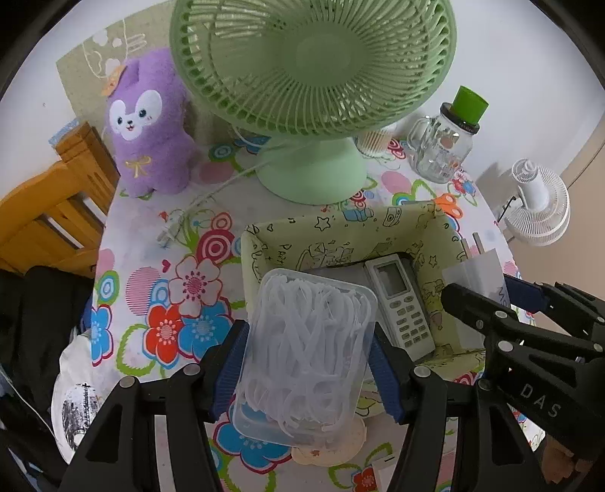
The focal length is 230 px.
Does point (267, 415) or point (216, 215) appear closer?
point (267, 415)

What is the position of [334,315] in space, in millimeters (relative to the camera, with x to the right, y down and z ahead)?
(14, 24, 105)

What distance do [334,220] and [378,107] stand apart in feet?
0.335

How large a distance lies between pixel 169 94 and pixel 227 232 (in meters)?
0.205

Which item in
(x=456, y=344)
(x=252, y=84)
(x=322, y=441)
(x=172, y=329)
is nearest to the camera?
(x=322, y=441)

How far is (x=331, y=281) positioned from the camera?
10.9cm

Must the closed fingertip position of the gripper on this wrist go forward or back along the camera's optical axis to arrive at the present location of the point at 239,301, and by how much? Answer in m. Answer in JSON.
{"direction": "forward", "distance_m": 0.115}

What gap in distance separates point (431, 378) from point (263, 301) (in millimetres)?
80

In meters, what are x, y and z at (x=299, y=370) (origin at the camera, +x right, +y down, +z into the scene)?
(-0.002, 0.049, 0.099)

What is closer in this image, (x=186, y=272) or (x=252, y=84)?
(x=252, y=84)

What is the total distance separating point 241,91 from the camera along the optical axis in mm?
130

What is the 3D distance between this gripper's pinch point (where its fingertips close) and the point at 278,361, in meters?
0.034

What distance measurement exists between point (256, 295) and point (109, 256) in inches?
10.63

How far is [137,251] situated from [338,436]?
1.029ft

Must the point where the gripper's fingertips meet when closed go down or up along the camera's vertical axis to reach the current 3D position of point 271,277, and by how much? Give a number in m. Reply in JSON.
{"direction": "up", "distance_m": 0.028}

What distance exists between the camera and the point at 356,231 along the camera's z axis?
0.200 meters

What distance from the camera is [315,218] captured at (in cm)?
18.1

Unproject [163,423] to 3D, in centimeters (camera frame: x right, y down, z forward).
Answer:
(-15.6, 17.5, 17.6)

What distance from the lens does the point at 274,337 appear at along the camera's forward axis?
10.3 cm

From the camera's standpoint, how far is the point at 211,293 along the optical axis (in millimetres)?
246

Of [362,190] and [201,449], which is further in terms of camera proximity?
[362,190]

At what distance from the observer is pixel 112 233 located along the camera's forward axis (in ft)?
0.868

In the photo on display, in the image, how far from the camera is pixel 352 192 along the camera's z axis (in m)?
0.319

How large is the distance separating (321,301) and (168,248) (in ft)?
0.804

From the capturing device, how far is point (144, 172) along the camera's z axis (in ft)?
0.805

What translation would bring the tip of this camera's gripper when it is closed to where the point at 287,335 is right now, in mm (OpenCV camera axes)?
(-7, -2, -28)

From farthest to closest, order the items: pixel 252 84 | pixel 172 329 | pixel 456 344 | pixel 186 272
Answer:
pixel 186 272
pixel 172 329
pixel 456 344
pixel 252 84
